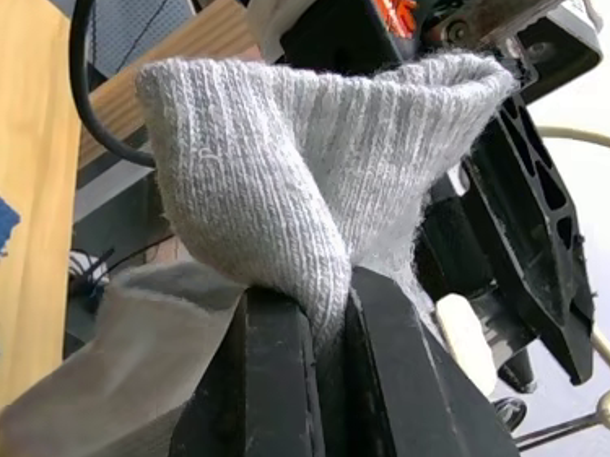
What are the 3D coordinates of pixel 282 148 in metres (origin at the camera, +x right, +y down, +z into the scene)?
(-0.003, -0.012, 0.092)

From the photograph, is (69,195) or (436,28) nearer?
(436,28)

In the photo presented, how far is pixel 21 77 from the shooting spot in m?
0.458

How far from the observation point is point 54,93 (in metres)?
0.488

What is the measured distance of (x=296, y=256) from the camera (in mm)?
85

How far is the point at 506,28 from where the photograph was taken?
134 mm

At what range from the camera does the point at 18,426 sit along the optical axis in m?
0.287

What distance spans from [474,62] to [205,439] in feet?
0.259

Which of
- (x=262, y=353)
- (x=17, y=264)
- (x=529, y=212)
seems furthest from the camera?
(x=17, y=264)

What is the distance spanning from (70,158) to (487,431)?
0.450 metres

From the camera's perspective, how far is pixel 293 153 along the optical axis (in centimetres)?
9.3

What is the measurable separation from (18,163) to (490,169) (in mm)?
354

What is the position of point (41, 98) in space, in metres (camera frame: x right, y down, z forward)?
(-0.202, -0.100, 0.468)

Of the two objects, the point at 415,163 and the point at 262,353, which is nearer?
the point at 262,353

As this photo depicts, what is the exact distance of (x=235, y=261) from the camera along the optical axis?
0.290 ft

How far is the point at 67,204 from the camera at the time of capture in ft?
1.422

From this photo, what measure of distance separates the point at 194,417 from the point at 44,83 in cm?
47.7

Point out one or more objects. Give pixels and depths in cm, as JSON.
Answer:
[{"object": "light grey sock", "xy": [311, 184], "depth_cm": 9.3}]
